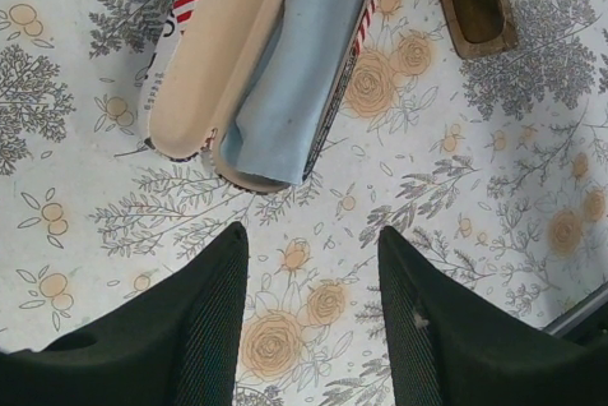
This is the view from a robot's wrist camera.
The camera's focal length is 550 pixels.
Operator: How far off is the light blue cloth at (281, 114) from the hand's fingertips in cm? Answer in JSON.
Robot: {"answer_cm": 14.1}
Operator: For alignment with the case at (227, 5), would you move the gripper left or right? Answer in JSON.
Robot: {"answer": "left"}
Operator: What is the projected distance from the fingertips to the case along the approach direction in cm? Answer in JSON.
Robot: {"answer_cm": 17.3}
